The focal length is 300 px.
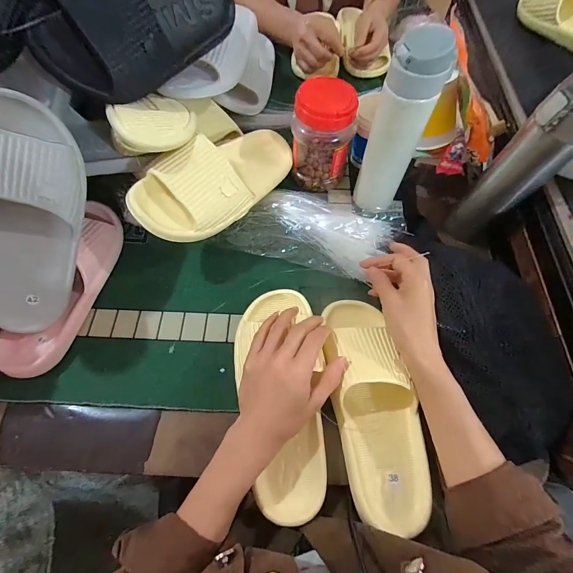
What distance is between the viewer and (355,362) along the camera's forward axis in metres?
0.33

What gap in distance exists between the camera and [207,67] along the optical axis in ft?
1.50

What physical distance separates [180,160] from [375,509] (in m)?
0.45

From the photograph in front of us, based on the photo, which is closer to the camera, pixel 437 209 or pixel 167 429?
pixel 167 429

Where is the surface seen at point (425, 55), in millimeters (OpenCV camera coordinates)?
(138, -230, 305)

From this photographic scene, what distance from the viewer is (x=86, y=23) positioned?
0.32 m

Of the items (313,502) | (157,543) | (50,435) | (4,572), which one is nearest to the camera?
(157,543)

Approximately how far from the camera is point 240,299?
16.51 inches

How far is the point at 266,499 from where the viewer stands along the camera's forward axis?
31.0 cm

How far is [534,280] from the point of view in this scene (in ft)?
1.29

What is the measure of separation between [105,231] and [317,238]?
12.44 inches

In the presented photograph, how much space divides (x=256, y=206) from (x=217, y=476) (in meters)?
0.37

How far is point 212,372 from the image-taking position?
38.0cm

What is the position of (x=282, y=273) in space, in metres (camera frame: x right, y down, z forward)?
(-0.006, -0.019, 0.440)

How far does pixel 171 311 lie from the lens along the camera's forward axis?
1.370 feet

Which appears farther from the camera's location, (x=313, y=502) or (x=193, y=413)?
(x=193, y=413)

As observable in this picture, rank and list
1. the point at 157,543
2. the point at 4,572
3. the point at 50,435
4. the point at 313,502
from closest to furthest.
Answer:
1. the point at 157,543
2. the point at 313,502
3. the point at 50,435
4. the point at 4,572

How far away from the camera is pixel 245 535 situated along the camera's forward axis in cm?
30.7

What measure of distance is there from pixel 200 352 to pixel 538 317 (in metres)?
0.43

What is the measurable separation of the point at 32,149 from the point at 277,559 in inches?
18.29

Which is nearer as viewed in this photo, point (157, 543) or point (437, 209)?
point (157, 543)

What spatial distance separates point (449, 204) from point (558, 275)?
0.615 feet

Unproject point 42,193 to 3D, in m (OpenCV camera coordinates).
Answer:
(-0.261, -0.099, 0.320)
